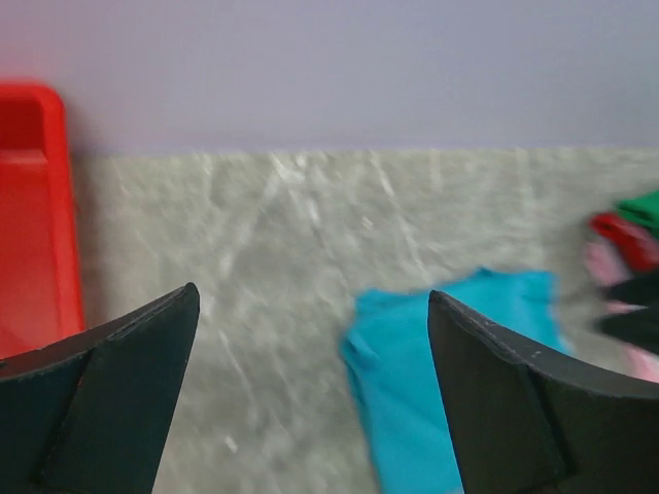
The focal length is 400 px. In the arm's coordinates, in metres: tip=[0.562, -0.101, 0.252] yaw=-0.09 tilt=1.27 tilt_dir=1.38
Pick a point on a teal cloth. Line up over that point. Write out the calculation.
Teal cloth: pixel (385, 347)
Going straight down, the gripper lands at: (235, 360)
Error right in the image ≈ 0.141 m
Error up in the image ≈ 0.018 m
Image right, in the arm's axes = (cos(yaw), sin(yaw)) = (cos(-0.09), sin(-0.09)) = (0.996, -0.090)
Image up, in the arm's axes = (-sin(yaw), cos(yaw)) = (0.090, 0.996)
Move = error right * image right + error up * image up = 0.141 * (0.996, -0.090) + 0.018 * (0.090, 0.996) = (0.142, 0.005) m
New position = tip + move = (0.562, -0.101) + (0.142, 0.005) = (0.704, -0.096) m
Distance to move = sqrt(0.142^2 + 0.005^2) = 0.142 m
Lined up already (within 0.02 m)? 0.142 >= 0.02, so no
